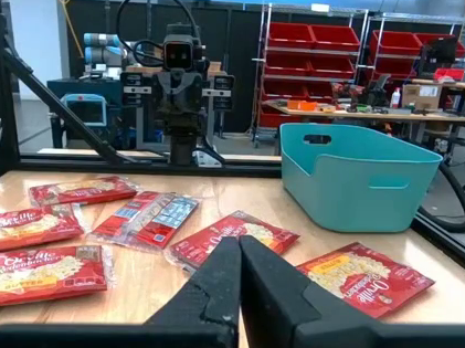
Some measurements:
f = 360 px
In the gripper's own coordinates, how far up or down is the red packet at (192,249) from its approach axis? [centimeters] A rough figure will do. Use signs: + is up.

-17

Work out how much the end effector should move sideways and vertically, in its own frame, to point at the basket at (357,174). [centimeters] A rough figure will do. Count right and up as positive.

[+20, -10]

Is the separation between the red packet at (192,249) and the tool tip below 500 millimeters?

Yep

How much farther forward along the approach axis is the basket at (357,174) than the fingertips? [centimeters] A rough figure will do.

36

